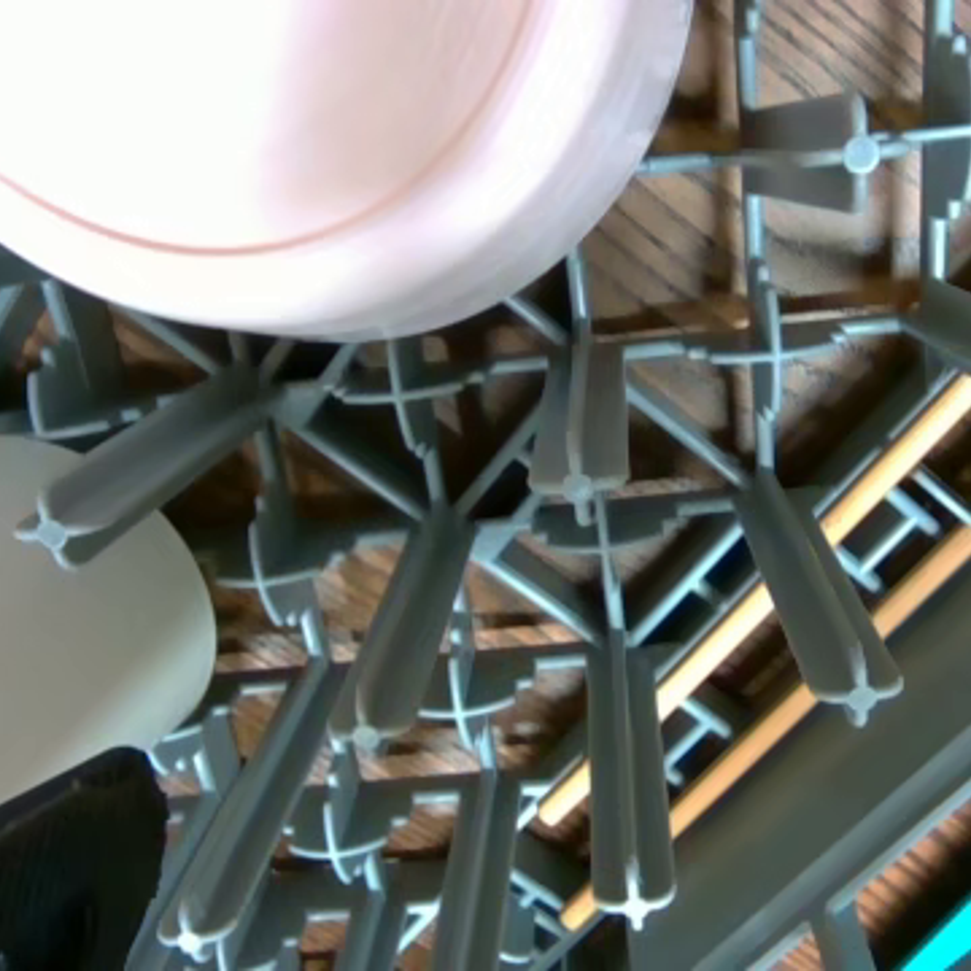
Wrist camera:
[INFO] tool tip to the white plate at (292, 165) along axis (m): 0.04
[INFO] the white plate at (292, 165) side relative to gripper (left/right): left
